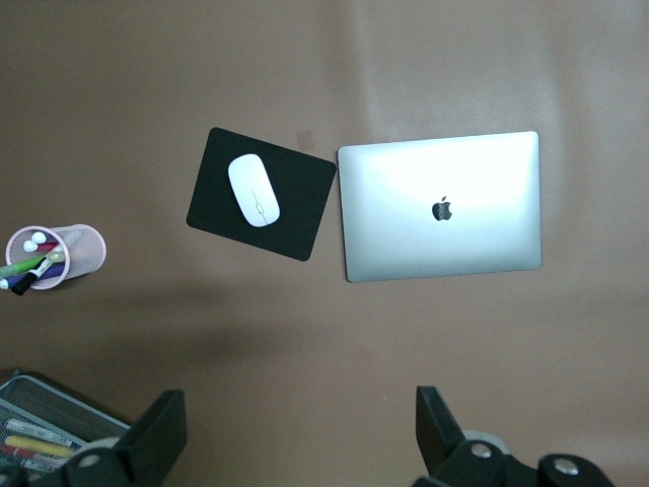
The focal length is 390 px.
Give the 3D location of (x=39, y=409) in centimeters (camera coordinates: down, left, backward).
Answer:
(26.5, 47.4, -64.0)

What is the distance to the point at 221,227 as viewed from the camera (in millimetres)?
628

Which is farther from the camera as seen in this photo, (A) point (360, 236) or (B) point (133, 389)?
(B) point (133, 389)

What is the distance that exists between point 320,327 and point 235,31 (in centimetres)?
47.7

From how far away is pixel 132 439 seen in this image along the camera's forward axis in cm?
11.6

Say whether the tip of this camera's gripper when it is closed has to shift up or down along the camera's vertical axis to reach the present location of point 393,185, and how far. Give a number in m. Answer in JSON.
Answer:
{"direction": "up", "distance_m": 0.158}

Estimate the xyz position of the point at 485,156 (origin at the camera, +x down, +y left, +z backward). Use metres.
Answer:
(-0.138, -0.239, -0.593)

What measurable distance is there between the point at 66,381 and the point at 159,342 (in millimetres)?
184

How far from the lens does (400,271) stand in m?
0.619

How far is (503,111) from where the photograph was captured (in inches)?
23.23

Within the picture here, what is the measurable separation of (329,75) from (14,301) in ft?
2.099

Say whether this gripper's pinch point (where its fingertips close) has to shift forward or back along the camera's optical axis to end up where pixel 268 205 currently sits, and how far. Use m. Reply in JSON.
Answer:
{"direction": "forward", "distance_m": 0.438}

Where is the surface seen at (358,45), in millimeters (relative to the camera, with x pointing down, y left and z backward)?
(-305, -46, -588)

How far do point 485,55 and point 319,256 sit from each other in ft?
1.286

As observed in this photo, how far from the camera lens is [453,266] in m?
0.614

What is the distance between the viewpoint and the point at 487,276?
24.39 inches

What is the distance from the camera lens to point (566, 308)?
620 millimetres

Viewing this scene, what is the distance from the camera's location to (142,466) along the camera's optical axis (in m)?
0.116

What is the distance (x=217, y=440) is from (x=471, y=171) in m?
0.609

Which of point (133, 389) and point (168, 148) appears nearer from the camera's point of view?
point (168, 148)

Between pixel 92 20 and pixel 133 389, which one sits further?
pixel 133 389

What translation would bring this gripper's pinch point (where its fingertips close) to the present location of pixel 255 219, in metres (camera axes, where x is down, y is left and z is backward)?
(-0.106, 0.102, -0.444)

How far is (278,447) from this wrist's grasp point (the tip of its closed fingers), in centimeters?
58.0

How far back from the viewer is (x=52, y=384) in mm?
671

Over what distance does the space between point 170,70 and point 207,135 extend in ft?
0.370
